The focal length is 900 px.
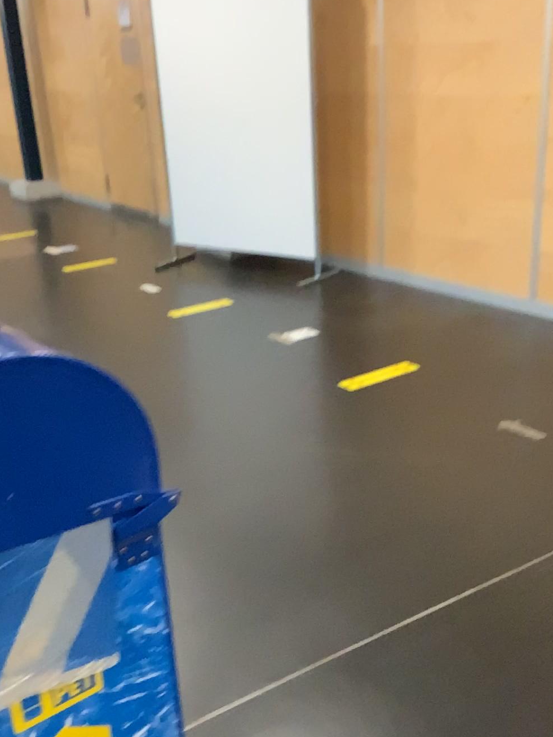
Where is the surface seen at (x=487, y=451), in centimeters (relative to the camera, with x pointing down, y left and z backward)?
(30, -76, -326)

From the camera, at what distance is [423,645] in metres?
2.23

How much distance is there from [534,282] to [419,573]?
2588 millimetres

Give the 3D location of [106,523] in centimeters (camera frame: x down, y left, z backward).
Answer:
(19, 21, -112)

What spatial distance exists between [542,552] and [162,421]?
1.67 metres

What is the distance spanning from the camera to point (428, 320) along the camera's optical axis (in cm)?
456

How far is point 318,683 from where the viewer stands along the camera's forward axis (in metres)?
2.11

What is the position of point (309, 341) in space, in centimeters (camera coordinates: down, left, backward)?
(-13, -16, -439)

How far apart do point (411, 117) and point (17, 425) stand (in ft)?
14.7

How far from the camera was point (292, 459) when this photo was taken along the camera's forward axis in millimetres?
3261

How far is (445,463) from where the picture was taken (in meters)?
3.18

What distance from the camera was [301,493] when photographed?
9.87 feet

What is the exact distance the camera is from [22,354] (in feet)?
3.45

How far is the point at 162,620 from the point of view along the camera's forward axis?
1223mm

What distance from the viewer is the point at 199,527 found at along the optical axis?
2802 mm
